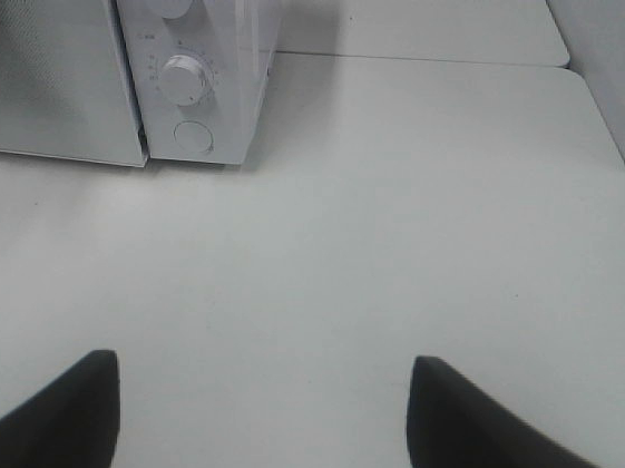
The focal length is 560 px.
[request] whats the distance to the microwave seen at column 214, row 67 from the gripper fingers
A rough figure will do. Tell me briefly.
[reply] I'd put it at 36 cm.
